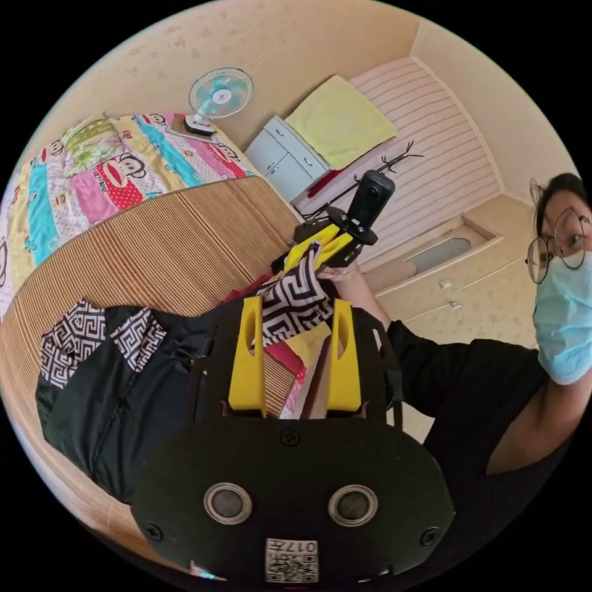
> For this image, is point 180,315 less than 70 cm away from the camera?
yes
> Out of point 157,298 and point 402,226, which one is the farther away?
point 402,226
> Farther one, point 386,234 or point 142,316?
point 386,234
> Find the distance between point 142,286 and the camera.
33.4 cm
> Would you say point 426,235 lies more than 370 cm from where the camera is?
no
